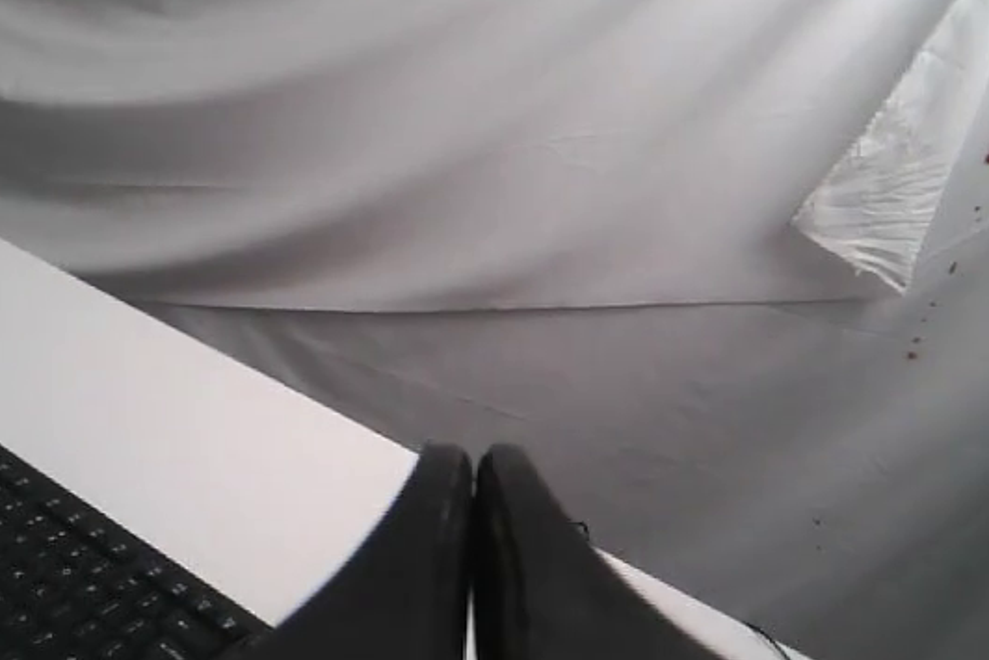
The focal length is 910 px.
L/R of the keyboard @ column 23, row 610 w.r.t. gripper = left
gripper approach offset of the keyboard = 29.1 cm
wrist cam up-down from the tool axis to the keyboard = down 23.9 cm
